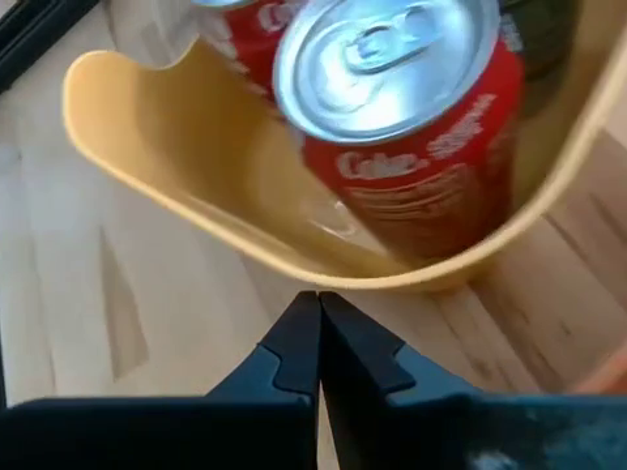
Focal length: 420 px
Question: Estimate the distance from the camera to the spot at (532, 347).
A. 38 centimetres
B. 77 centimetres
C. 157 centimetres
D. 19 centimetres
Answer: D.

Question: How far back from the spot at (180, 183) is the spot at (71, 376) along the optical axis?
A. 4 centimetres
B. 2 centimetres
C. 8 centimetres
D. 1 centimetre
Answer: C.

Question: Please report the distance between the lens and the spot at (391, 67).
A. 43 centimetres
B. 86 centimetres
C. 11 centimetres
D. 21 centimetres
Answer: C.

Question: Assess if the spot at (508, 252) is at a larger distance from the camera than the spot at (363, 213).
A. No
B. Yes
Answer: B.

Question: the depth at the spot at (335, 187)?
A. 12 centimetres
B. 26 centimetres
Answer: A.

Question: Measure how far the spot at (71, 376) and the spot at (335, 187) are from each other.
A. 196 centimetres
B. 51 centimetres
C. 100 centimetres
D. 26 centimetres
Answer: D.

